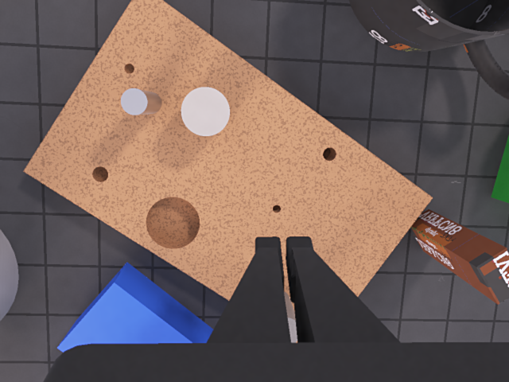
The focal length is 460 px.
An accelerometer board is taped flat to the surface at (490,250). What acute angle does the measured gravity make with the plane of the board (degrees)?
0

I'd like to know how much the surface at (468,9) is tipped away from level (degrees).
0

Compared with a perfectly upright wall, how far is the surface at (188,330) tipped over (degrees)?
0

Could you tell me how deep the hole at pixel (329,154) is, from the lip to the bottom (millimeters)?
14

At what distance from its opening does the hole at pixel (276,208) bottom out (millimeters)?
6

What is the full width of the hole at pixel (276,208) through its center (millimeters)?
4

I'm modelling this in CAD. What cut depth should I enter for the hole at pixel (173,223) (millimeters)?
13

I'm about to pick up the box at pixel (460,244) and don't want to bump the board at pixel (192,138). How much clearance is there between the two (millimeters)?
5

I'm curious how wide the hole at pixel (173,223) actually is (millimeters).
29

